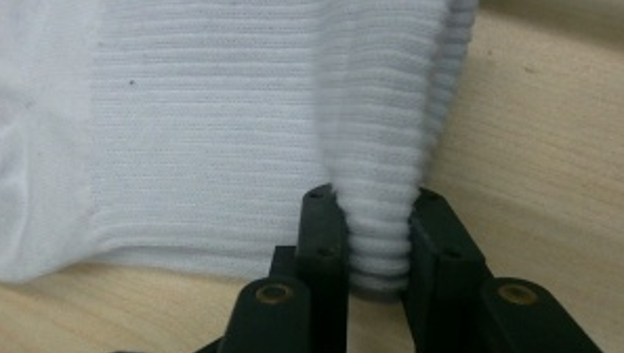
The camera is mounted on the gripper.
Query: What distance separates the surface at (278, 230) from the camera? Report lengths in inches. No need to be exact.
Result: 4 inches.
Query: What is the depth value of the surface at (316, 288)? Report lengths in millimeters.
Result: 74 millimeters.
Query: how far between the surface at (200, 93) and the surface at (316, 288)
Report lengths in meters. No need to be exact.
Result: 0.06 meters.
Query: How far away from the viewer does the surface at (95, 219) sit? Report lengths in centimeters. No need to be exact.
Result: 13 centimeters.
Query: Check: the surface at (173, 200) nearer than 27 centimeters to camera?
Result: Yes.
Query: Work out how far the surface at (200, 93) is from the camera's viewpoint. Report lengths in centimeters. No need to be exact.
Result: 11 centimeters.
